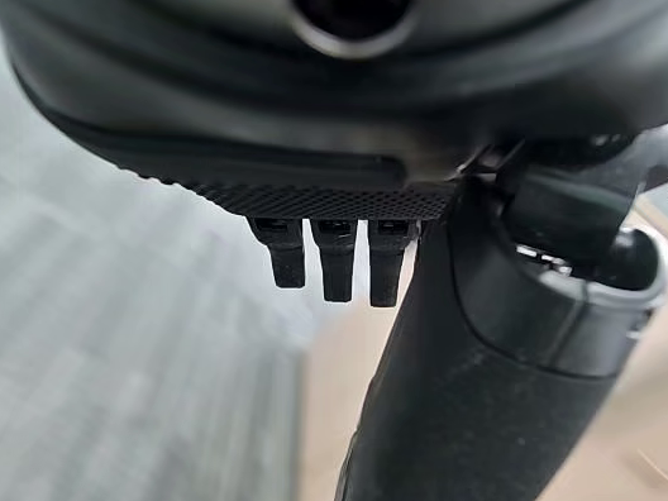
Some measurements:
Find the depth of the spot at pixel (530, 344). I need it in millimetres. roughly 63 mm
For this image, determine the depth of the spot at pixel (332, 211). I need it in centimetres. roughly 9.3 cm
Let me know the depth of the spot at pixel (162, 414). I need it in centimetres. roughly 73.7 cm
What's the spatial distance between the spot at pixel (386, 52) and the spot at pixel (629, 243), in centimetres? roughly 5.2 cm
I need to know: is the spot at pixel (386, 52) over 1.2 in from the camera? yes
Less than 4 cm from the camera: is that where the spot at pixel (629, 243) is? no
